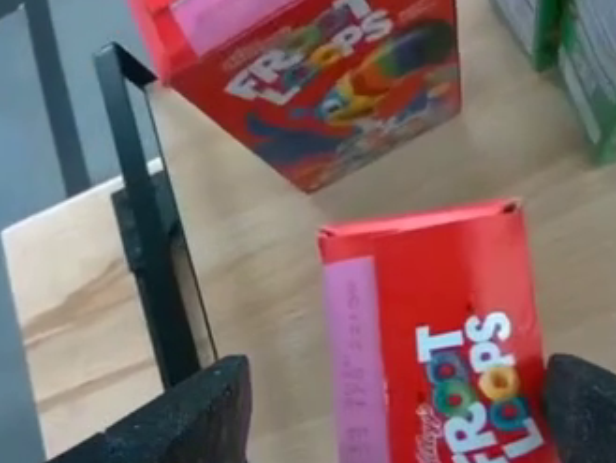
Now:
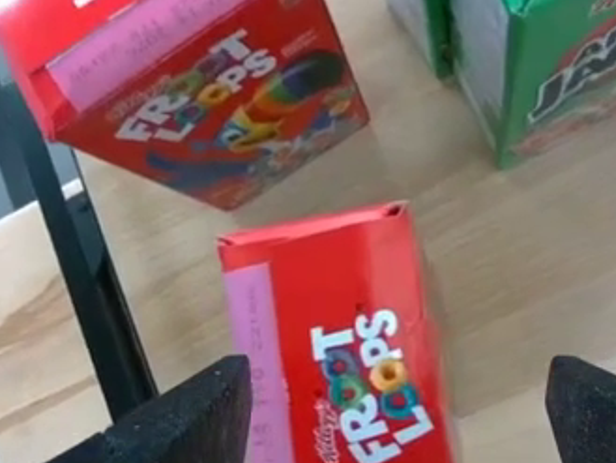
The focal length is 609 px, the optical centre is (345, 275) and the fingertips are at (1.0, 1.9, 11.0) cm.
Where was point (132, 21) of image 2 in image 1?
out of view
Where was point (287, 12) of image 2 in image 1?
out of view
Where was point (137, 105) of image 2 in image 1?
[253, 57]
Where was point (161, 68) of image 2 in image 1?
[284, 17]
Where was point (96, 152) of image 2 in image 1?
[202, 106]
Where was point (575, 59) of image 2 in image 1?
out of view
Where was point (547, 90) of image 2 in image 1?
out of view
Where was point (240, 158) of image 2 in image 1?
[333, 134]
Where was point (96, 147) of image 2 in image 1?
[204, 99]
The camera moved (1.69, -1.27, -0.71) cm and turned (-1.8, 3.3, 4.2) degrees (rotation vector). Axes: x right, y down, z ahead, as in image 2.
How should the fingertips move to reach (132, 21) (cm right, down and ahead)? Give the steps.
Same point in image 1: out of view, so can't triangulate
Depth ≈ 13.4 cm
Right of the camera = (x - centre x) * depth / focal length = (132 - 345) * 13.4 / 609 = -4.7 cm
Down from the camera = (y - centre y) * depth / focal length = (21 - 275) * 13.4 / 609 = -5.6 cm
From the fingertips = (right, down, depth) - fingertips = (-4.7, -5.6, 13.4) - (1.0, 1.9, 11.0) = (-5.7, -7.5, 2.4) cm
Between the fingers? no
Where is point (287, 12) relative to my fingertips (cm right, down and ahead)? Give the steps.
Same point in image 1: out of view, so can't triangulate
Depth ≈ 14.6 cm
Right of the camera = (x - centre x) * depth / focal length = (287 - 345) * 14.6 / 609 = -1.4 cm
Down from the camera = (y - centre y) * depth / focal length = (12 - 275) * 14.6 / 609 = -6.3 cm
From the fingertips = (right, down, depth) - fingertips = (-1.4, -6.3, 14.6) - (1.0, 1.9, 11.0) = (-2.4, -8.2, 3.6) cm
Between the fingers? no
